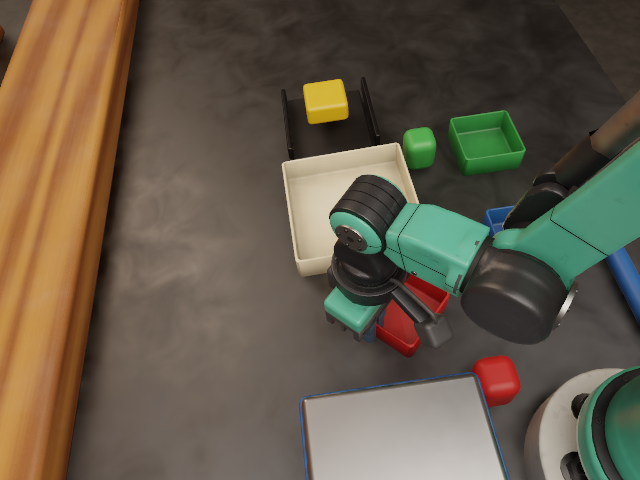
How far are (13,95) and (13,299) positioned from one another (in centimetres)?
32.9

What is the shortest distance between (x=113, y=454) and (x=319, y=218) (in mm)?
310

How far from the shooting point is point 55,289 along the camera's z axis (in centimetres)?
48.3

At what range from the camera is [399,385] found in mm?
315

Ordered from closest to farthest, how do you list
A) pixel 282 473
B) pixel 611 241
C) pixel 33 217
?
pixel 611 241, pixel 282 473, pixel 33 217

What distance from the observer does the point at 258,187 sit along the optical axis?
0.598 m

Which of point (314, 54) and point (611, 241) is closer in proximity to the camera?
point (611, 241)

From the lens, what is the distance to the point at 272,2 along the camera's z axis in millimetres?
816

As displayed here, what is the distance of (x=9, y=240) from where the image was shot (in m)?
0.522

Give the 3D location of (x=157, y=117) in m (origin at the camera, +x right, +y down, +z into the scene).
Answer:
(-0.227, -0.171, 0.684)

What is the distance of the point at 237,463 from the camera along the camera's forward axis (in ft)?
1.400

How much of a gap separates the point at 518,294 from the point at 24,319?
44.3 cm

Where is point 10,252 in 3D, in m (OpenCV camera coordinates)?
(-0.324, 0.013, 0.513)

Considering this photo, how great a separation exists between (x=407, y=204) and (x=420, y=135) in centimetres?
27.7

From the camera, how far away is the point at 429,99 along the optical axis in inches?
25.83

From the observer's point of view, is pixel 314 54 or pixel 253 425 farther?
pixel 314 54

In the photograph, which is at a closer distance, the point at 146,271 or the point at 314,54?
the point at 146,271

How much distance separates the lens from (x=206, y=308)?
513 millimetres

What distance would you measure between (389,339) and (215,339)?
174 millimetres

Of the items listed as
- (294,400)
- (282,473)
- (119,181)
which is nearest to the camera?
(282,473)

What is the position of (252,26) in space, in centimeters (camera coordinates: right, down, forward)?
(-10.8, -34.2, 78.4)

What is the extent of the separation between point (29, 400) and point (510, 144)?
22.39 inches

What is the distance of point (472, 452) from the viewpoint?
29.0 centimetres
